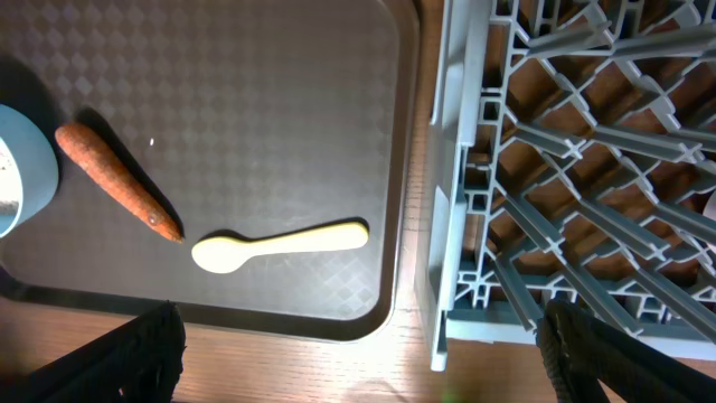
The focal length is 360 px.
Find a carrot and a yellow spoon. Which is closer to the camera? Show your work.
Carrot: pixel (83, 146), depth: about 28.3 cm
Yellow spoon: pixel (219, 252), depth: about 32.0 cm
Comparison: 28.3 < 32.0
Closer: carrot
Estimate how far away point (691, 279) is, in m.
0.285
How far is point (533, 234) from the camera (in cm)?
21.9
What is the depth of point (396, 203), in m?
0.293
